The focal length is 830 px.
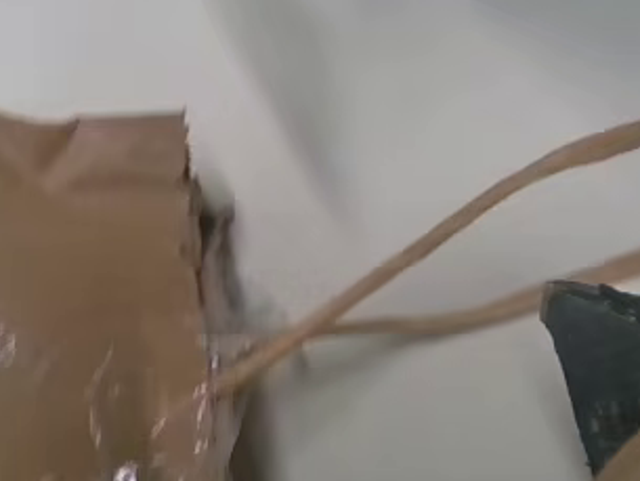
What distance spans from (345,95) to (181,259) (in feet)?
0.257

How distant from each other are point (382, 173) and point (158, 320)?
6.8 centimetres

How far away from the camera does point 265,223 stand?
0.631 ft

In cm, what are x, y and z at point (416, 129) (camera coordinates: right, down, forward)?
(2.1, -2.4, 18.5)

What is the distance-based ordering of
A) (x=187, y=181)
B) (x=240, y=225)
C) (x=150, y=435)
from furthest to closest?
(x=240, y=225) > (x=187, y=181) > (x=150, y=435)

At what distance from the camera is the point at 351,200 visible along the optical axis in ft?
0.598

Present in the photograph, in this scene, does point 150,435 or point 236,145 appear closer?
point 150,435

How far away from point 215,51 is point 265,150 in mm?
52

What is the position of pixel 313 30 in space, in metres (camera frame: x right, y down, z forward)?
(-0.002, -0.056, 0.224)

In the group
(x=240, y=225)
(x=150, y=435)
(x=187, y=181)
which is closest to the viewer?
(x=150, y=435)

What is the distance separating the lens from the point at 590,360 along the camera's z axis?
3.68 inches

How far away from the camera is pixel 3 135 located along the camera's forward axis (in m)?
0.163

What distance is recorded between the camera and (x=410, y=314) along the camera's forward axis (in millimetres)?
156

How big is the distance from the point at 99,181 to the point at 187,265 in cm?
2.7

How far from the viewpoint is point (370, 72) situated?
20.3 centimetres

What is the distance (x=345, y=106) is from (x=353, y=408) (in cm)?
8.0

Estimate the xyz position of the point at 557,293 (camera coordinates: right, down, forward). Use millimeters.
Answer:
(27, 6, 100)

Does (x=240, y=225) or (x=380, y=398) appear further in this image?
(x=240, y=225)

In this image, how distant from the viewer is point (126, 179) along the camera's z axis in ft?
0.496

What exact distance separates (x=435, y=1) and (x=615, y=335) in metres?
0.135

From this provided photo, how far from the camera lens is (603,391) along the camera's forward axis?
0.299 ft

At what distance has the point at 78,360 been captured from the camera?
5.03 inches
